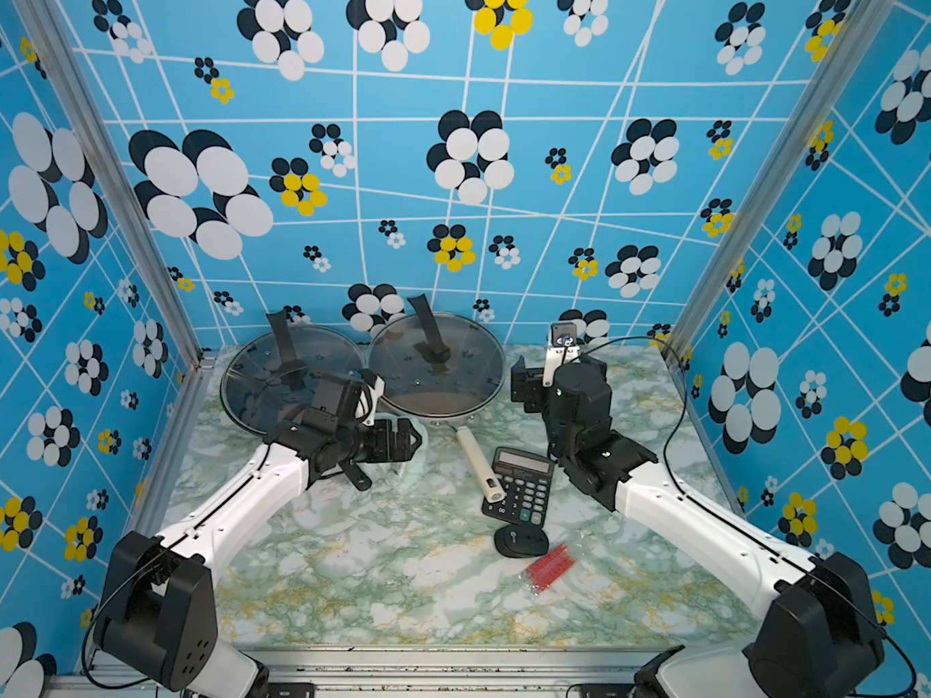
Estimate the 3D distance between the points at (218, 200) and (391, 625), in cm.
84.5
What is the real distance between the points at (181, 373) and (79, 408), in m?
0.39
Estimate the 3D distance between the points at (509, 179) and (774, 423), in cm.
67.2
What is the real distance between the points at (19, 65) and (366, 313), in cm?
71.6
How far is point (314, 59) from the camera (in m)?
0.79
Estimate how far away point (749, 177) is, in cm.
92.5
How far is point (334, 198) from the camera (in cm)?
97.3
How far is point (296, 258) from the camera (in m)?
1.07
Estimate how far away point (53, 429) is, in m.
0.79
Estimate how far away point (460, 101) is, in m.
0.84
